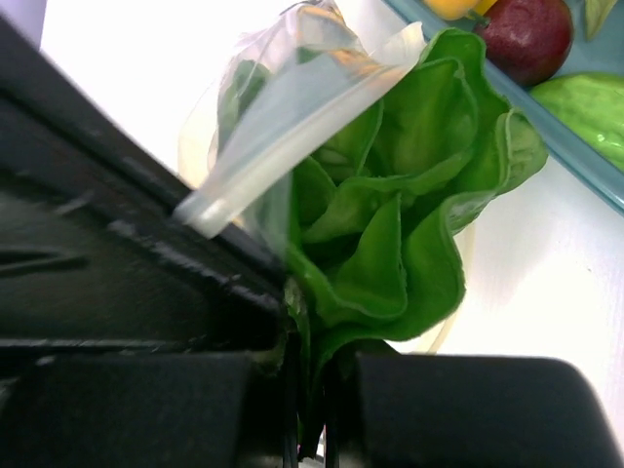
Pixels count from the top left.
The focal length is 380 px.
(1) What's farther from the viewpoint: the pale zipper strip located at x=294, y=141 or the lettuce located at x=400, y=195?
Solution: The lettuce.
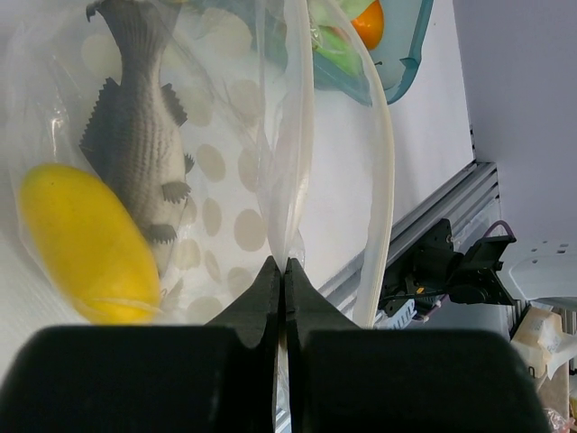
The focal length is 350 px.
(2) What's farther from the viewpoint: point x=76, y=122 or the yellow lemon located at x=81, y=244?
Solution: Point x=76, y=122.
